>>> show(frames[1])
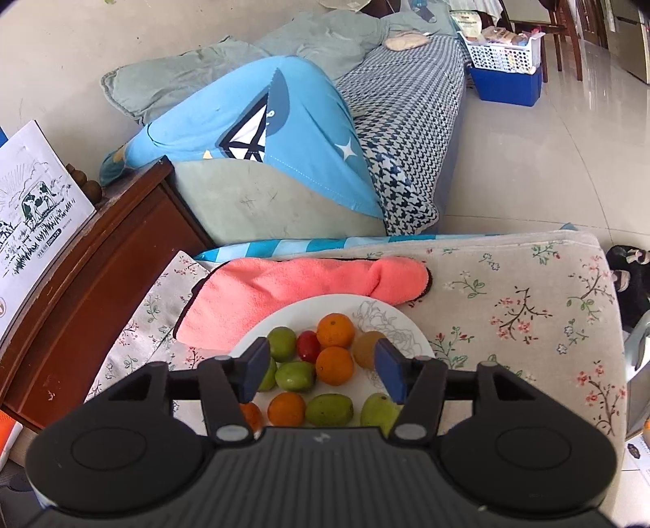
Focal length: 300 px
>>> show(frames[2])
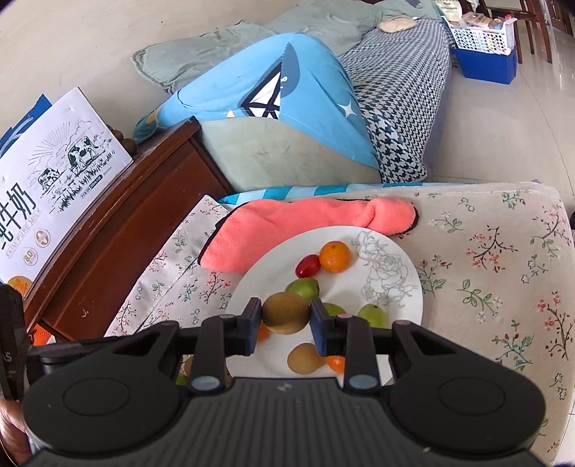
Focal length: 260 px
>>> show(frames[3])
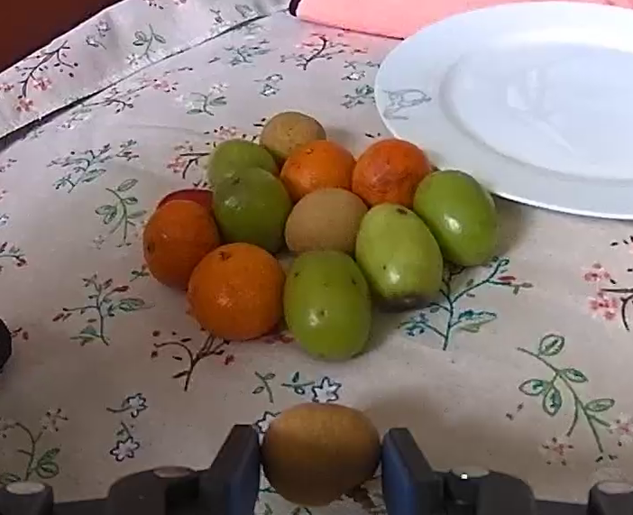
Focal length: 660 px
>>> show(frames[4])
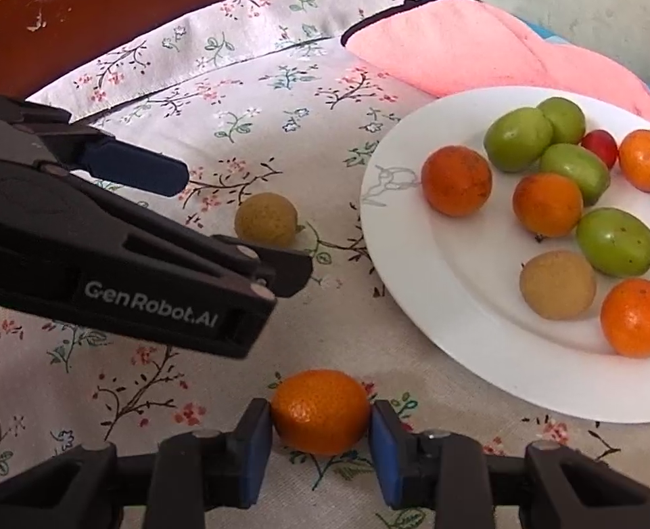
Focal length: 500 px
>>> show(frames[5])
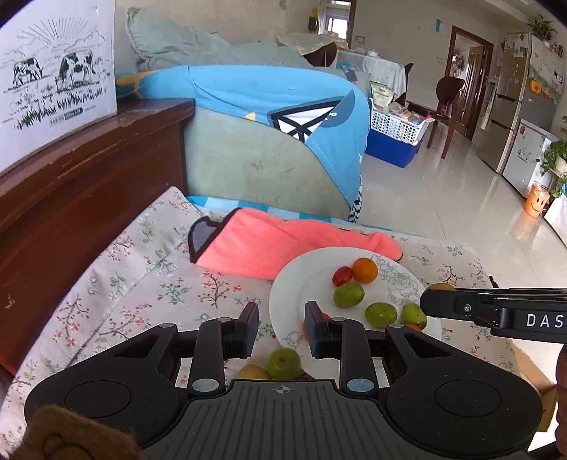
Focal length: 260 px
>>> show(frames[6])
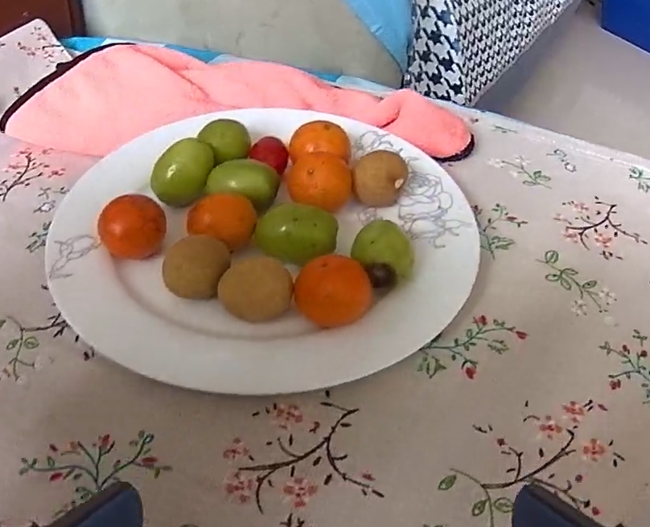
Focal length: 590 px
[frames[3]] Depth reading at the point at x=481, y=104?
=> approximately 12.0 inches
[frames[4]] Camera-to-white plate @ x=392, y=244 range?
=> approximately 8.0 inches
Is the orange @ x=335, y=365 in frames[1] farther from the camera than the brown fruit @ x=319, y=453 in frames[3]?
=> yes
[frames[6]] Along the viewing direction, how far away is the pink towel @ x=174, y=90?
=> approximately 14.2 inches
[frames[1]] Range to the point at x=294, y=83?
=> approximately 10.2 inches
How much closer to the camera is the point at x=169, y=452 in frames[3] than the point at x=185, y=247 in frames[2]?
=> 9.9 inches
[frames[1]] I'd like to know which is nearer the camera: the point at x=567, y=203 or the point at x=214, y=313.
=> the point at x=214, y=313
